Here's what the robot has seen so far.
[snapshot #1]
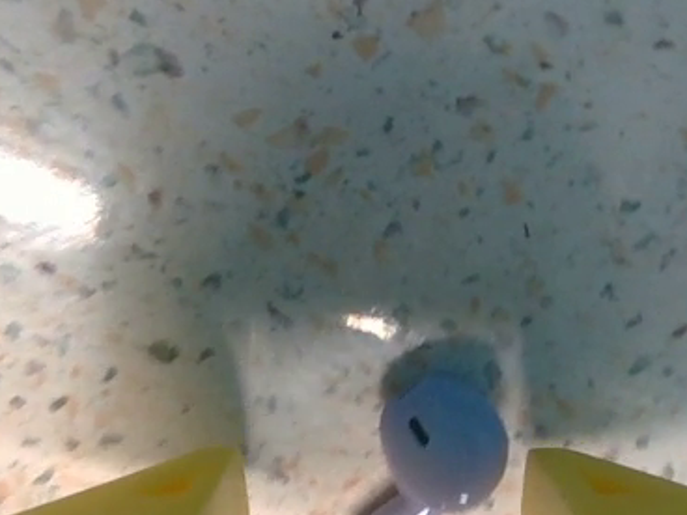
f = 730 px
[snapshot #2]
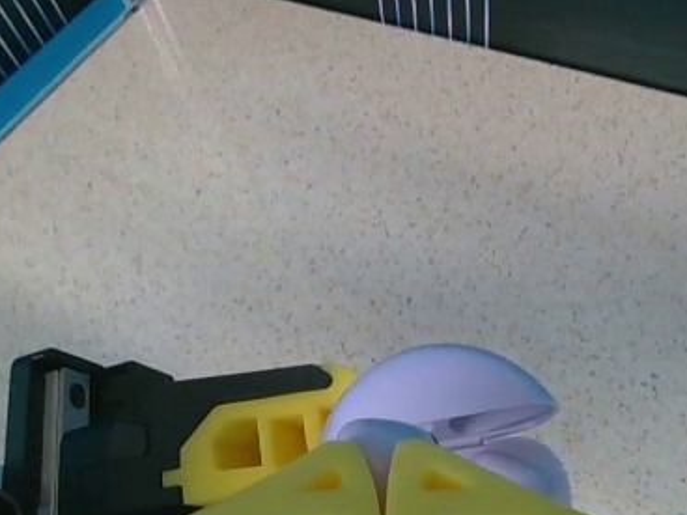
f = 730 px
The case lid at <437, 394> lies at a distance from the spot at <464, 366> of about 0.008 meters.
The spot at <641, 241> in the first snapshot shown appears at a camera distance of 0.086 meters.
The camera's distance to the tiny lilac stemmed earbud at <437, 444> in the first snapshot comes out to 0.089 meters.
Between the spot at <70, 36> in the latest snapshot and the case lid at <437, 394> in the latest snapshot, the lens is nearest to the case lid at <437, 394> in the latest snapshot.
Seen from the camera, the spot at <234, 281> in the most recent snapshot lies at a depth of 0.563 meters.
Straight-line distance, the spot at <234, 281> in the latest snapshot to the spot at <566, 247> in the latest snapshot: 0.250 meters.
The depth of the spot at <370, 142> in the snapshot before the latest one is 0.080 meters.
